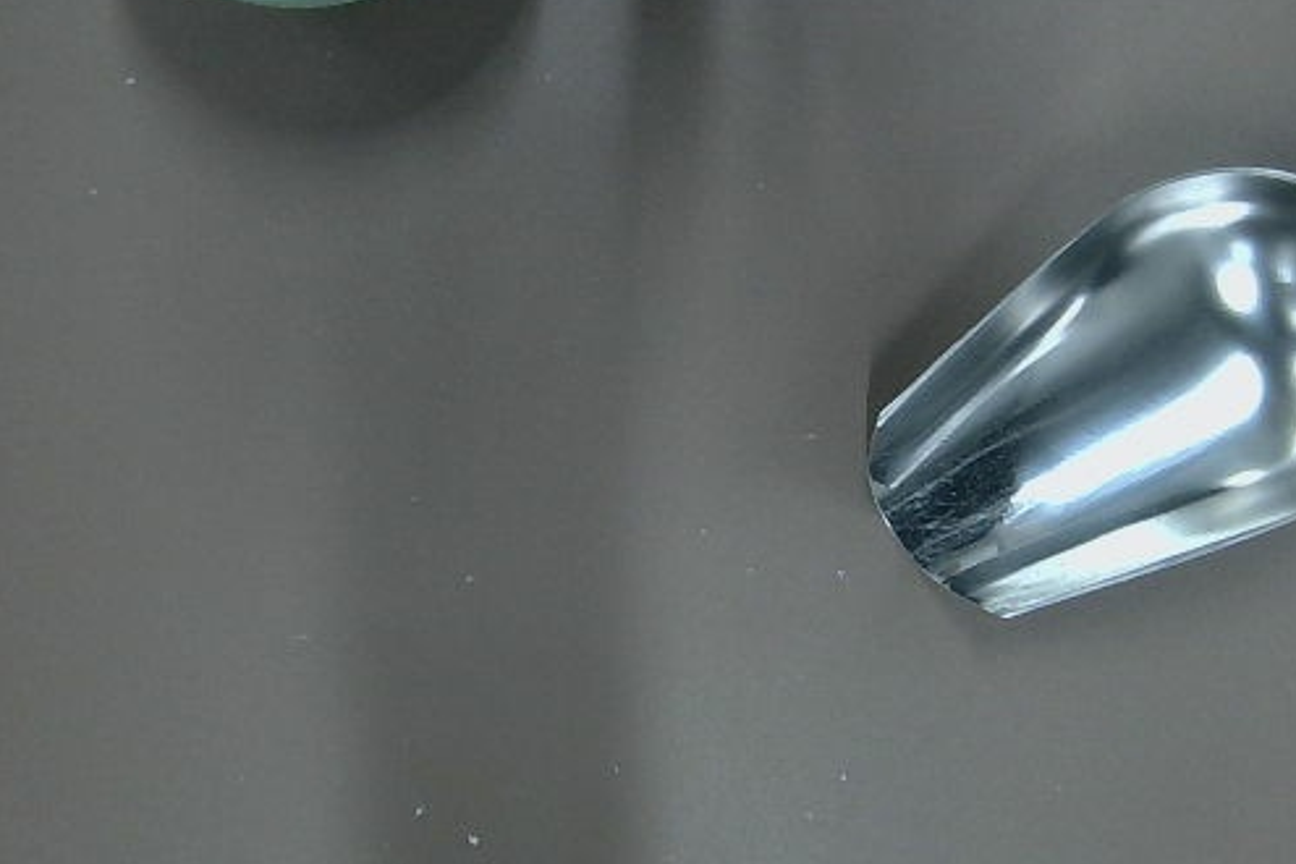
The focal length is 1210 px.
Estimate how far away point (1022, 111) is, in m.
0.360
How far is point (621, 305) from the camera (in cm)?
37.2
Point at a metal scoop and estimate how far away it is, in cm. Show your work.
Position in the image: (1208, 362)
Endpoints: (1131, 200), (1250, 535)
Size in pixels = √((1250 − 1131)² + (535 − 200)²) = 356 px
Physical size ≈ 9.8 cm
Distance = focal length × physical size / size in pixels = 1210 × 9.8 / 356 = 33.3 cm
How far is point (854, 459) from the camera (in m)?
0.369
